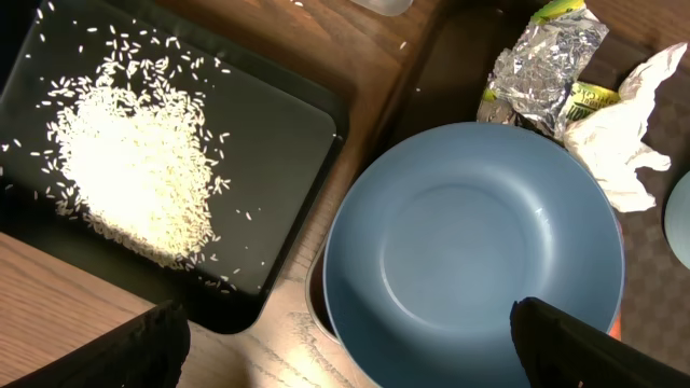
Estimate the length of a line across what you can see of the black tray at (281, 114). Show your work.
Physical size ~ 19.9 cm
Opposite edges: (77, 267), (196, 26)
Apparent size = sqrt((196 - 77)**2 + (267 - 26)**2) = 269 px
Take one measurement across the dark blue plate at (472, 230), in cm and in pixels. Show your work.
Physical size ~ 19.7 cm
Opposite edges: (327, 255), (622, 255)
Apparent size = 622 - 327 = 295 px
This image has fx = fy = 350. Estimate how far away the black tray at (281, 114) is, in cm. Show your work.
Depth = focal length * physical size / apparent size = 350 * 19.9 / 269 = 25.9 cm
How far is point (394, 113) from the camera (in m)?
0.274
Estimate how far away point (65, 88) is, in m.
0.269
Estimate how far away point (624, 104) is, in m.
0.245
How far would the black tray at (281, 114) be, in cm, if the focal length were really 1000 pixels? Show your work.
Depth = focal length * physical size / apparent size = 1000 * 19.9 / 269 = 74.0 cm
